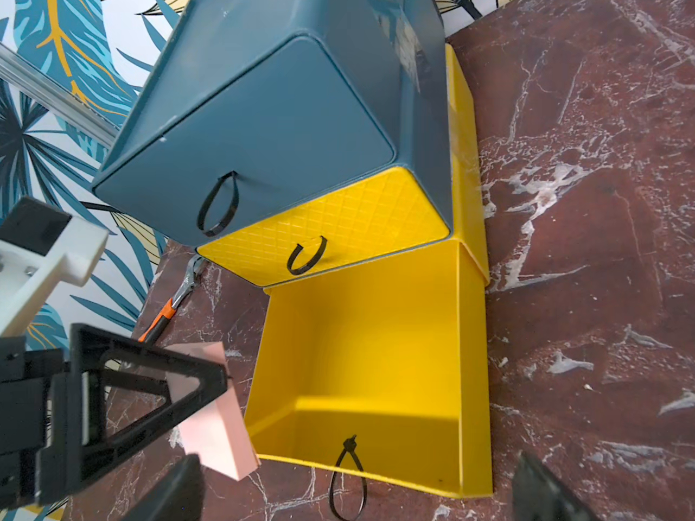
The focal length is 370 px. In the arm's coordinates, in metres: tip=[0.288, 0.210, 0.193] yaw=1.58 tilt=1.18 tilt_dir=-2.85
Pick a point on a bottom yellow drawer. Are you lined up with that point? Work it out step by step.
Bottom yellow drawer: pixel (372, 350)
Where the gripper would land if lowered straight down: (531, 516)
Offset right in the picture: about -0.099 m
Offset up in the picture: about 0.117 m
Picture right, in the arm's axes = (cos(yaw), sin(yaw)) = (cos(1.58), sin(1.58)) = (-0.009, 1.000)
Picture up, in the arm's axes = (-sin(yaw), cos(yaw)) = (-1.000, -0.009)
Move = offset right * picture right + offset up * picture up = -0.099 * (-0.009, 1.000) + 0.117 * (-1.000, -0.009) = (-0.116, -0.100) m
Target = tip + move = (0.288, 0.210) + (-0.116, -0.100) = (0.172, 0.110) m
Length of the move = sqrt((-0.116)^2 + (-0.100)^2) = 0.153 m
Lined up (within 0.02 m)? 0.153 >= 0.02, so no
